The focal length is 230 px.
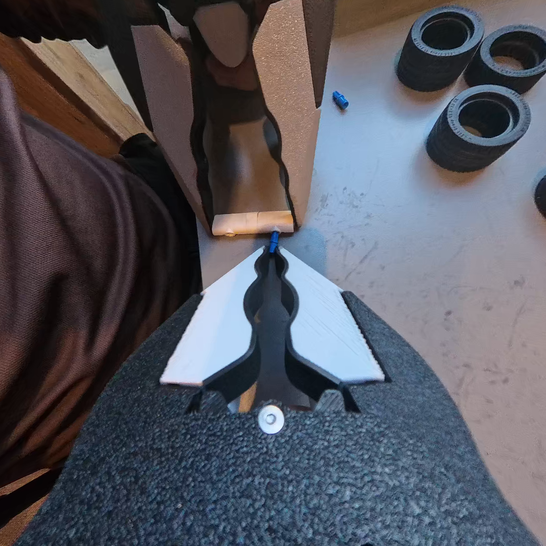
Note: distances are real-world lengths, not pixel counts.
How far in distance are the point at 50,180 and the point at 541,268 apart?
330 millimetres

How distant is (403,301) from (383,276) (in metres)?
0.018

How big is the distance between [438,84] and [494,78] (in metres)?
0.030

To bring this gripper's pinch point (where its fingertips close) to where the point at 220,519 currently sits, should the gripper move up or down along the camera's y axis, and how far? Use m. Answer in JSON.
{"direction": "down", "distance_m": 0.055}

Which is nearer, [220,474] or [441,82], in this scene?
[220,474]

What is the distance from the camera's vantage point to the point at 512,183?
0.141 m

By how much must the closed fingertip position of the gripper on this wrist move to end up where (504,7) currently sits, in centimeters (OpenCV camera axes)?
(17.0, -18.0, 1.5)

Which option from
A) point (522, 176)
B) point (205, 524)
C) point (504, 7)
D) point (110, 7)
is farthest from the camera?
point (504, 7)

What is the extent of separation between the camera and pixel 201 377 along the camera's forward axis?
0.064 metres

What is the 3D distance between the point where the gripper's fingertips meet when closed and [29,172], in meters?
0.180

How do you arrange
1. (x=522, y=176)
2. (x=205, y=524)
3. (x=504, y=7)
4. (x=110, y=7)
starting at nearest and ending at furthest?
1. (x=205, y=524)
2. (x=110, y=7)
3. (x=522, y=176)
4. (x=504, y=7)

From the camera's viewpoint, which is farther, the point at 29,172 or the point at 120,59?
the point at 29,172

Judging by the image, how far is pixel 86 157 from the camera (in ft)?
0.728

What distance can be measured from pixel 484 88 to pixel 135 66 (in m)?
0.190

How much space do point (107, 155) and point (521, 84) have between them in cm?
87.7

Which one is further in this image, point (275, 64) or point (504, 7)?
point (504, 7)

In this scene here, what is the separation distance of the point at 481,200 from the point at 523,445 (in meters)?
0.133

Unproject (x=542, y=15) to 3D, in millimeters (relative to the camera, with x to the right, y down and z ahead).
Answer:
(190, -181, 161)

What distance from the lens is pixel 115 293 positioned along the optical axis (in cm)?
18.8

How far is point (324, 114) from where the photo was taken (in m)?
0.172

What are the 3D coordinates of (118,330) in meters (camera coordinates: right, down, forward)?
(-0.127, 0.047, 0.188)

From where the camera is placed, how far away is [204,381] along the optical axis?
0.208 feet

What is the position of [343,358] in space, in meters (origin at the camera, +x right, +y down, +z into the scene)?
(0.022, 0.026, 0.070)

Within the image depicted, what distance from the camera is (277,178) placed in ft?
0.548

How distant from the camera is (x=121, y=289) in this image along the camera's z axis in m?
0.191

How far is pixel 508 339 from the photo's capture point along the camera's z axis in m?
0.124

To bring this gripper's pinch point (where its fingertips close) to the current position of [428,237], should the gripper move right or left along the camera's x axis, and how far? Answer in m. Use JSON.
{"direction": "right", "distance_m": 0.097}
